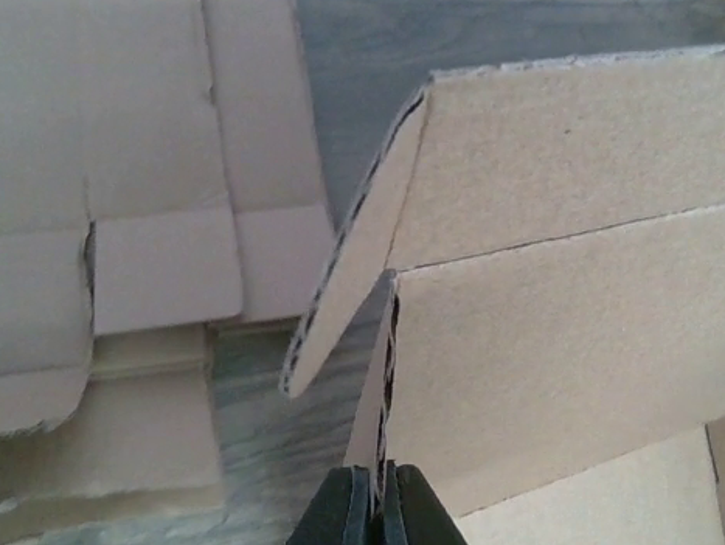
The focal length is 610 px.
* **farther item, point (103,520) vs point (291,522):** point (291,522)
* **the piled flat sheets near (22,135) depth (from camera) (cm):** 26.0
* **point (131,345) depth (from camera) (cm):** 24.5
